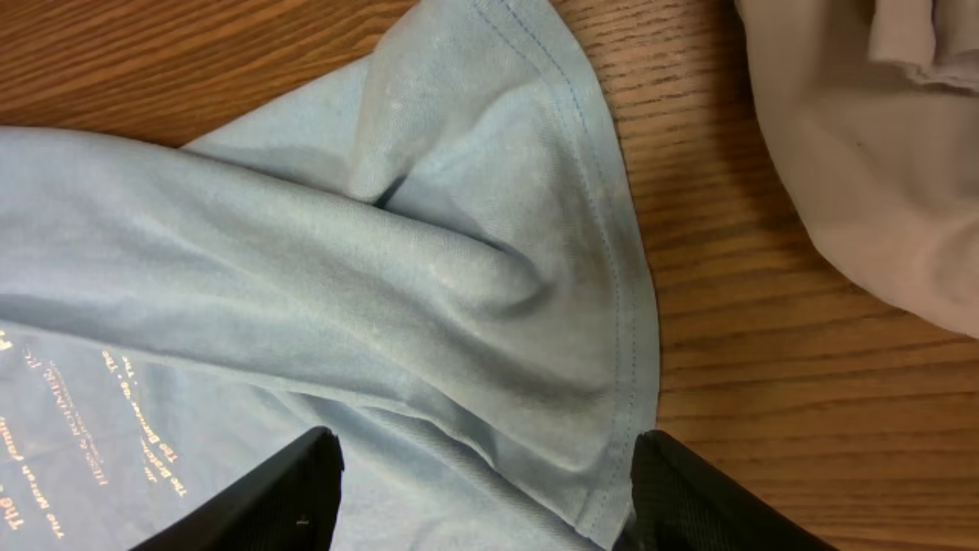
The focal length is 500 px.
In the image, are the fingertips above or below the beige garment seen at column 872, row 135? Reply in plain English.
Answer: The fingertips appear below the beige garment seen at column 872, row 135 in the image.
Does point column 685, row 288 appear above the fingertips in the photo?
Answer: Yes.
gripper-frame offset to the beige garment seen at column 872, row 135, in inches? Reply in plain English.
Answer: Measured from the fingertips in the gripper frame, the beige garment seen at column 872, row 135 lies 3.2 in to the right, 2.2 in up and 1.4 in forward.
